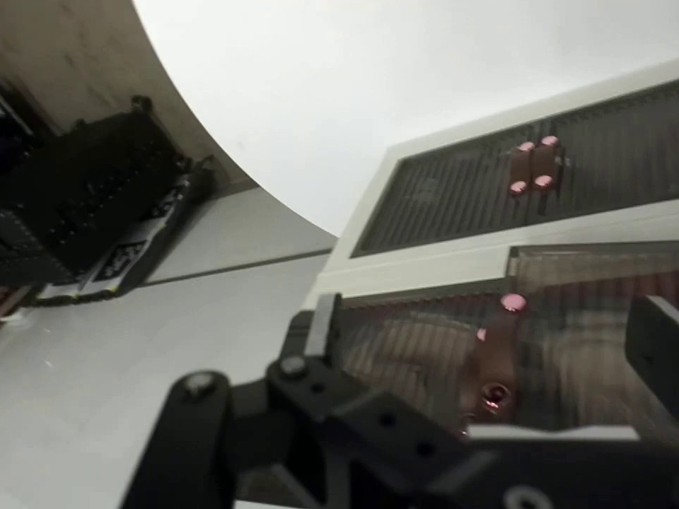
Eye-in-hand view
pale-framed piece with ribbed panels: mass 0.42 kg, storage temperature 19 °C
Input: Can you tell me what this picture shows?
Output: A close, tilted view past a black gripper shows a pale-framed piece with dark ribbed panels and reddish-brown fittings, with a large white curved shape above and a dark object off to the left.
Input: depth of the spot at pixel (114, 188)
Output: 222.0 cm from the camera.
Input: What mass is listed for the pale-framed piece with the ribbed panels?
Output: Its mass is listed as 0.42 kg.
Input: Out of the spot at pixel (672, 80) and the panel at (611, 283), which is closer in?
Output: The panel at (611, 283) is closest.
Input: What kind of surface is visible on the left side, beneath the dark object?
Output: It is a smooth, pale grey or white surface with a dark seam running across it.
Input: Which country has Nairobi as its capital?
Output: Kenya
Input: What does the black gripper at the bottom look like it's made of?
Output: Probably plastic, with metal screws
Input: How long would a straight line from the panel at (611, 283) to the spot at pixel (672, 80) be?
Output: About 29.5 cm, straight-line.
